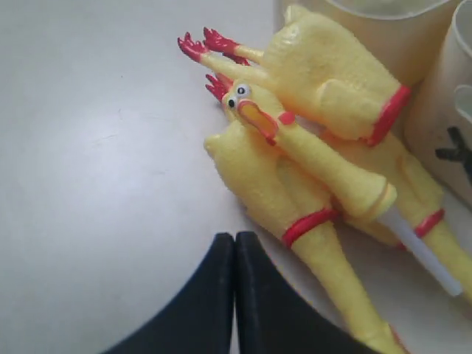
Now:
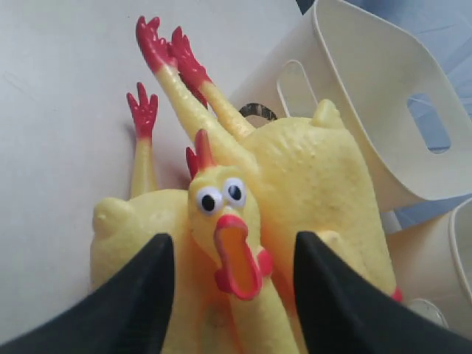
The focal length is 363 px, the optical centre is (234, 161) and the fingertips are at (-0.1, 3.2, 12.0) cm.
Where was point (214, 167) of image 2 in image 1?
[232, 86]
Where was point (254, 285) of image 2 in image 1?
[274, 127]
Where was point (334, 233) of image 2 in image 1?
[331, 80]
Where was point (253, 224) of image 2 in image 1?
[268, 102]
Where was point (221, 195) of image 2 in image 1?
[235, 96]
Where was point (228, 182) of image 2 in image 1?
[237, 88]
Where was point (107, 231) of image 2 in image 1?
[213, 152]
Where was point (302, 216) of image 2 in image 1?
[302, 83]
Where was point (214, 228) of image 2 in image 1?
[238, 111]
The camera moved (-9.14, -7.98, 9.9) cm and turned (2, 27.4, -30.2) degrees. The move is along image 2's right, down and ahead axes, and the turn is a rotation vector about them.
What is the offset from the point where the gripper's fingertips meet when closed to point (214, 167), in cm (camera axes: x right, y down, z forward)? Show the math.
In image 1: (232, 86)
Lens distortion: small
With the camera's turn undone = (232, 86) rotated by (-2, -27.4, 30.2) degrees = (94, 54)
Disparity in x = 94 − 214 = -120 px
Pixels from centre = 94 − 234 = -140 px
Depth = (focal length × move right − pixels from centre × move ahead) / disparity = (363 × (-9.14) − (-140) × 9.9) / (-120) = (-3317.82 − (-1386)) / (-120) = -1931.82 / (-120) = 16.1 cm
Right of the camera = (x − centre x) × depth / focal length = (214 − 234) × 16.1 / 363 = -0.9 cm
Down from the camera = (y − centre y) × depth / focal length = (167 − 161) × 16.1 / 363 = 0.3 cm
From the fingertips = (right, down, depth) − fingertips = (-0.9, 0.3, 16.1) − (-0.1, 3.2, 12.0) = (-0.8, -2.9, 4.1) cm
If I closed now, would that point be between the fingertips? no
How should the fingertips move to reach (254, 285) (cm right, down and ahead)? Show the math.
In image 1: (274, 127)
Lens distortion: small
With the camera's turn undone = (274, 127) rotated by (-2, -27.4, 30.2) degrees = (112, 117)
Disparity in y = 117 − 285 = -168 px
Pixels from centre = 117 − 161 = -44 px
Depth = (focal length × move down − pixels from centre × move ahead) / disparity = (363 × (-7.98) − (-44) × 9.9) / (-168) = (-2896.74 − (-435.6)) / (-168) = -2461.14 / (-168) = 14.6 cm
Right of the camera = (x − centre x) × depth / focal length = (254 − 234) × 14.6 / 363 = 0.8 cm
Down from the camera = (y − centre y) × depth / focal length = (285 − 161) × 14.6 / 363 = 5.0 cm
From the fingertips = (right, down, depth) − fingertips = (0.8, 5.0, 14.6) − (-0.1, 3.2, 12.0) = (0.9, 1.8, 2.6) cm
If I closed now, would that point be between the fingertips? no
